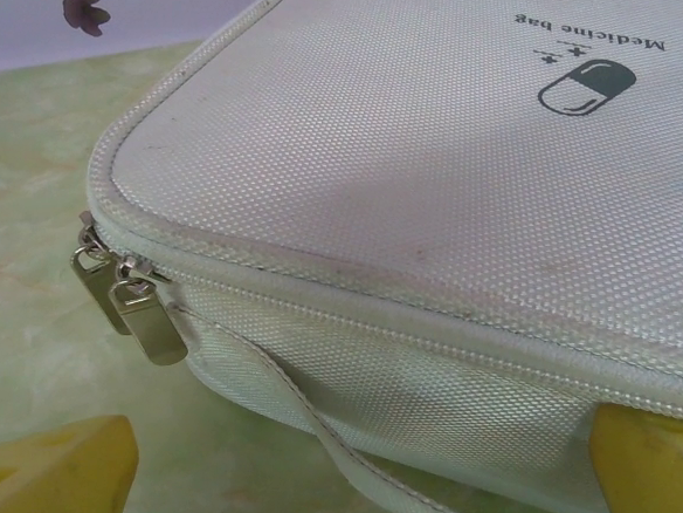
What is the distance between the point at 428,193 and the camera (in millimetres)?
103

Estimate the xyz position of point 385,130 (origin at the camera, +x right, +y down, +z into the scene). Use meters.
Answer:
(0.012, -0.033, 0.120)

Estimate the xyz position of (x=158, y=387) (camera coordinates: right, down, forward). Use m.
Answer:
(-0.069, 0.049, 0.172)

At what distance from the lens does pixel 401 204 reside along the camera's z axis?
0.100 m

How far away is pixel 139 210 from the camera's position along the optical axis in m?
0.099

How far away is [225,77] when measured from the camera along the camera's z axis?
0.448ft

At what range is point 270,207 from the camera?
0.324ft

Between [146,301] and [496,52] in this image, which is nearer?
[146,301]

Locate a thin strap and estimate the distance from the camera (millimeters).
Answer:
[344, 456], 123 millimeters

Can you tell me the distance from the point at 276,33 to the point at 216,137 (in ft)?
0.208

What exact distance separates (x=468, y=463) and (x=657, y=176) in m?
0.088

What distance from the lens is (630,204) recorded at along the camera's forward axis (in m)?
0.100

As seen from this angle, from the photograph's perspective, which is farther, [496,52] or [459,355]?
[496,52]

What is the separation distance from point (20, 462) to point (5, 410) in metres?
0.118

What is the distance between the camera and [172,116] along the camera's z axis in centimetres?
12.3

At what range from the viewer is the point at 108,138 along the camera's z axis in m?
0.118

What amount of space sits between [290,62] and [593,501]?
15.2 cm

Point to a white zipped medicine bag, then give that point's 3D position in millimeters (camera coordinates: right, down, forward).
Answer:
(443, 149), at (26, -27, 115)

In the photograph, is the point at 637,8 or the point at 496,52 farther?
the point at 637,8
